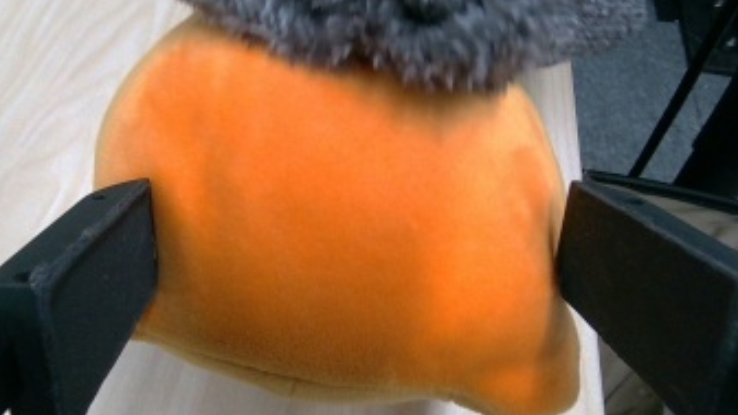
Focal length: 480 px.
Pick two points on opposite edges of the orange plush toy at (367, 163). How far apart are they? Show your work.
Physical span ≈ 9.2 cm
Endpoints: (97, 156), (556, 169)
Span in pixels = sqrt((556 - 97)^2 + (169 - 156)^2) = 459 px
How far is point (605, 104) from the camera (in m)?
1.047
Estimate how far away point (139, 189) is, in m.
0.085
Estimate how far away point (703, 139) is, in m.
0.424
